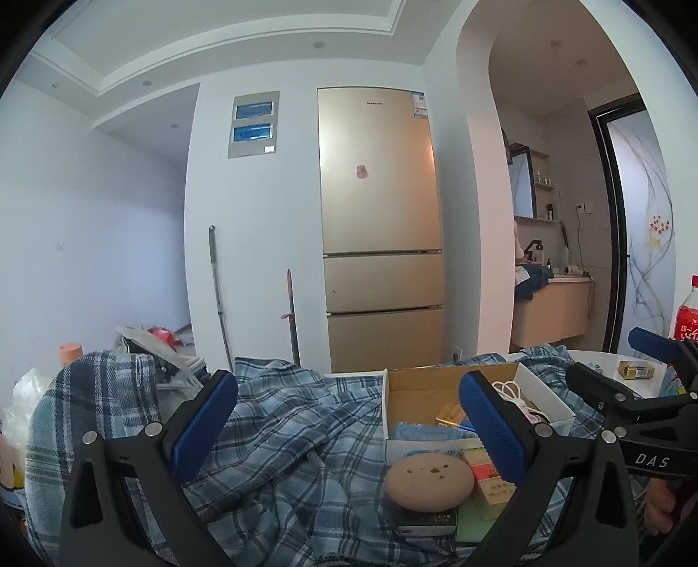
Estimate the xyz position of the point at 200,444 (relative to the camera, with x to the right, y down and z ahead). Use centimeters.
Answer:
(-5.0, 5.1, 7.1)

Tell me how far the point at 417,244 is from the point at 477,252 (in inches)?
15.38

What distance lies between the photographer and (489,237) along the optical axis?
3.945ft

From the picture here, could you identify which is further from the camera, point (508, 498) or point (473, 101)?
point (473, 101)

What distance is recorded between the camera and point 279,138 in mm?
1448

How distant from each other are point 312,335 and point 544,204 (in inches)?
79.58

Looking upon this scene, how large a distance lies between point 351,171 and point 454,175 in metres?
0.713

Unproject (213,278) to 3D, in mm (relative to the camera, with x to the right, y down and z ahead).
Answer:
(-849, -99, 1534)

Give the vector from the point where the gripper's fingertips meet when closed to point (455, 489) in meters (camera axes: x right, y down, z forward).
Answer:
(0.090, 0.128, 0.037)

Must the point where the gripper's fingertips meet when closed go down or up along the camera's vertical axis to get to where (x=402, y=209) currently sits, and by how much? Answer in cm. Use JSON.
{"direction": "up", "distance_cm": 39.5}

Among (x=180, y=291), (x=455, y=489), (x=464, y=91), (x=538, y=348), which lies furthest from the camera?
(x=180, y=291)

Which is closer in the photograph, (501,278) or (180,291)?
(501,278)

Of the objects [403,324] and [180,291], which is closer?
[403,324]

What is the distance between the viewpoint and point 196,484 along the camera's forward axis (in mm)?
169

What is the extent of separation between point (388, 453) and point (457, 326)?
55.38 inches

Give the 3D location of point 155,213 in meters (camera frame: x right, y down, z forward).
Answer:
(-2.351, -0.983, 2.533)

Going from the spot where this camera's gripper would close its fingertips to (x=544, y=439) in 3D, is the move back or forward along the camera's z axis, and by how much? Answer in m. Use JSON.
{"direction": "back", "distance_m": 0.074}

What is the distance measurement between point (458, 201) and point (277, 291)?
1.194m

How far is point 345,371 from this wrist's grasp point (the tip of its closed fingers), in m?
1.071

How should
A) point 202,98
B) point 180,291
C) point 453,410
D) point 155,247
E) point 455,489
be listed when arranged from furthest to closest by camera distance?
point 180,291
point 155,247
point 202,98
point 453,410
point 455,489

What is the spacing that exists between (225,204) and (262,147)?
431mm

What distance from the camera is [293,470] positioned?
0.232m

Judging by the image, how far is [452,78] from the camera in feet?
3.657

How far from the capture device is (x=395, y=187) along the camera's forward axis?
106.4cm

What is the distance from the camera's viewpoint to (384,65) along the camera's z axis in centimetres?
142.2

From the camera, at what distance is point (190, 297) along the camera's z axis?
153.6 centimetres

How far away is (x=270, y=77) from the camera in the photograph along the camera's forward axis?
1.365 m
